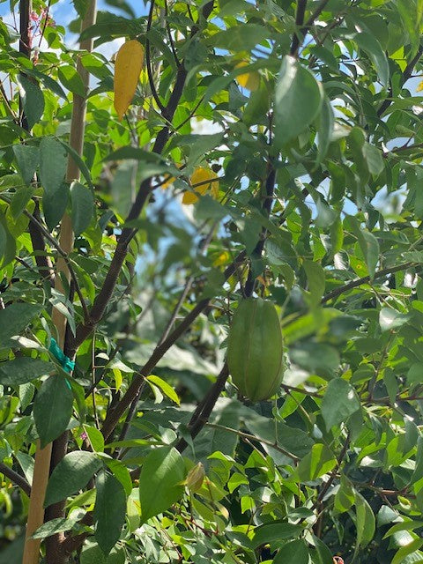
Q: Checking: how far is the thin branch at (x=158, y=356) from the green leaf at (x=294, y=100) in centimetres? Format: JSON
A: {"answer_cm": 45.4}
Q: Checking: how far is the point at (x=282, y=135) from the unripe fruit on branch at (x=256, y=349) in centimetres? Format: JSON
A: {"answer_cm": 19.7}
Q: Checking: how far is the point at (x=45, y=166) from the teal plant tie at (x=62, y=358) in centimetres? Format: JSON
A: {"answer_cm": 30.3}
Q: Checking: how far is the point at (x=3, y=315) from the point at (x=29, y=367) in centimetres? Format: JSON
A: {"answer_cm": 5.9}
